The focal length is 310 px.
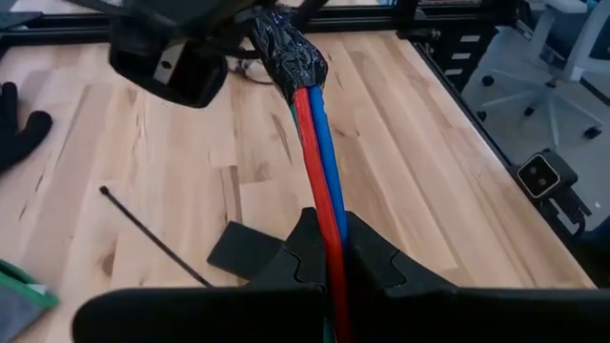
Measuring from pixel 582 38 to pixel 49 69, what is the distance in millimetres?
1690

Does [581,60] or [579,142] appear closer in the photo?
[581,60]

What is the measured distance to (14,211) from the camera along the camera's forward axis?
335mm

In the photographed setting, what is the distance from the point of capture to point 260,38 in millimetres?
104

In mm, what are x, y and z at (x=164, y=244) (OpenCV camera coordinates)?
(-151, 74, 324)

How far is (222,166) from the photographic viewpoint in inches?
15.54

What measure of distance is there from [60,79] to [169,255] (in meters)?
0.371

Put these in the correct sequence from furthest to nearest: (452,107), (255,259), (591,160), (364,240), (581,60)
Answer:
(591,160), (581,60), (452,107), (255,259), (364,240)

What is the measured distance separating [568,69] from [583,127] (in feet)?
2.231

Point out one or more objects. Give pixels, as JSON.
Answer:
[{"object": "cables", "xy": [324, 153]}]

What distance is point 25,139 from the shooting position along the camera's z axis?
1.268ft

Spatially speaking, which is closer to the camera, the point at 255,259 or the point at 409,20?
the point at 255,259

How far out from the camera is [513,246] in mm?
352

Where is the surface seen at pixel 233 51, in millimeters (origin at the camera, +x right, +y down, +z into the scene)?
(-40, -66, 166)

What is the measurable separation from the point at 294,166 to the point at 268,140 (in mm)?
57

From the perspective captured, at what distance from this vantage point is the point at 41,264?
11.89 inches

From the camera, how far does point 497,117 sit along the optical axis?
1.693 metres

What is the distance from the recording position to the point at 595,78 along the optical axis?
202.2 cm
